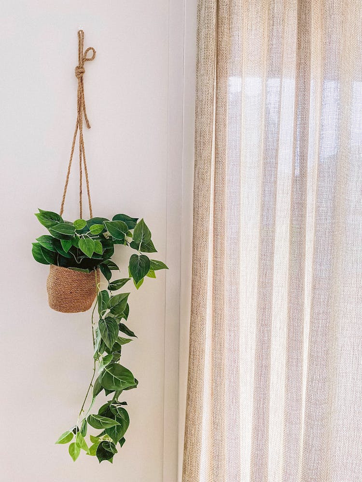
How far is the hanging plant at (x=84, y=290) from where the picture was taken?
1.57 m
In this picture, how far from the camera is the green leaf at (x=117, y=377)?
1.53 m
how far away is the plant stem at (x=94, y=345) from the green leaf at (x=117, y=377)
0.16 m
